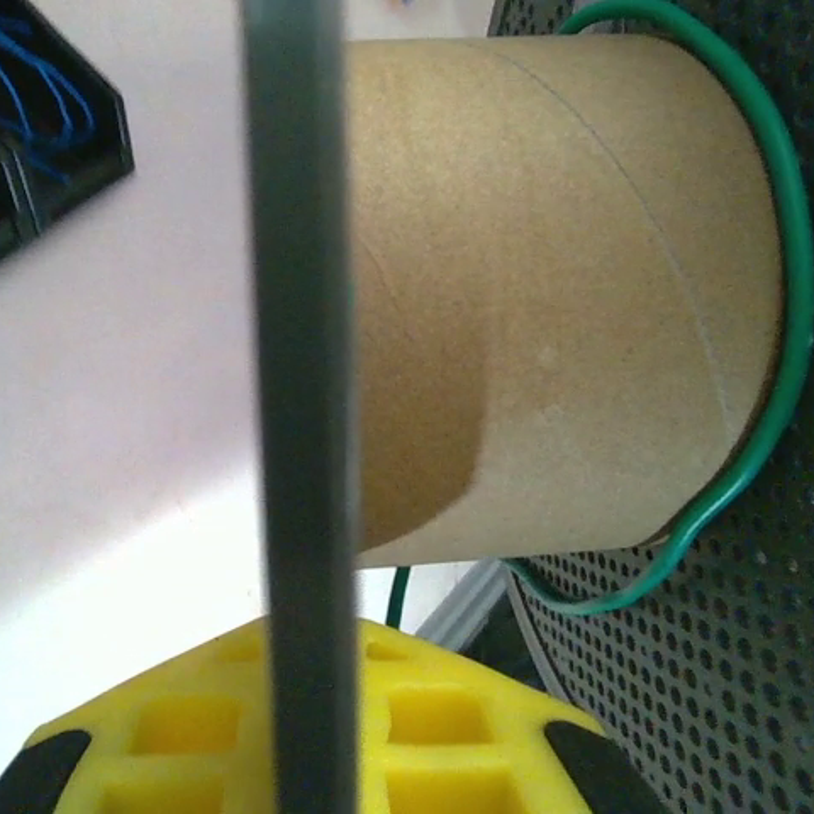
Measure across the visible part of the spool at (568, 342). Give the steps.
True span ~ 7.0 cm
Endpoints: (560, 38), (575, 550)
Span in pixels = sqrt((575 - 560)**2 + (550 - 38)**2) = 512 px
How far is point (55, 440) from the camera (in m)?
0.47
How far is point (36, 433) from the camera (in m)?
0.46
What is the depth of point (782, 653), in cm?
8.8
